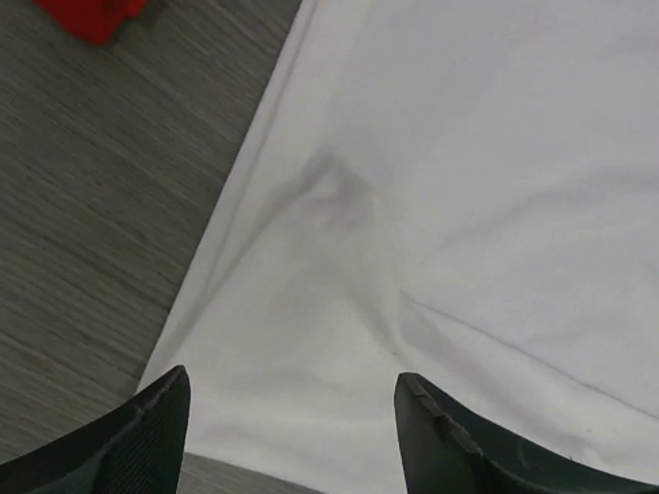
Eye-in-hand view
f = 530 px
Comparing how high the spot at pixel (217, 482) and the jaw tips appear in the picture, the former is lower.
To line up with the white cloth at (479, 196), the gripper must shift right.
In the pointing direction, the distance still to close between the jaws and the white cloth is 11.7 cm.
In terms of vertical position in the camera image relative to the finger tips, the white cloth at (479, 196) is further up.
